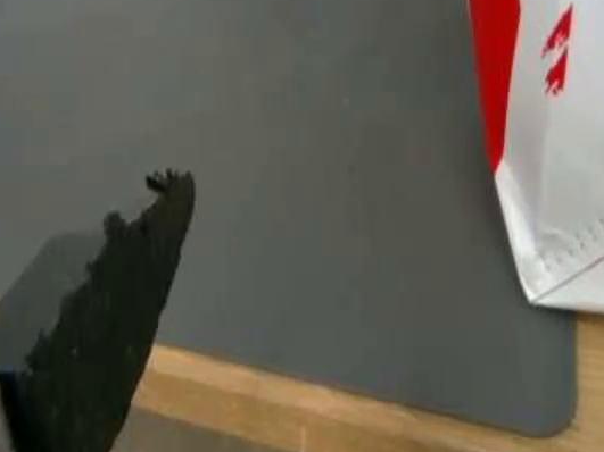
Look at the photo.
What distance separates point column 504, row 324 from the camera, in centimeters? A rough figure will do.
22 centimeters.

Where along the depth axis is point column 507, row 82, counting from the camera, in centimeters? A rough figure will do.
21 centimeters.

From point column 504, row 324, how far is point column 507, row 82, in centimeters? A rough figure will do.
7 centimeters.

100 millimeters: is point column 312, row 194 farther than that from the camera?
Yes.

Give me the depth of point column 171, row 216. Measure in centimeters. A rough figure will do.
12 centimeters.

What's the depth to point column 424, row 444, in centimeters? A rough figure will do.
20 centimeters.

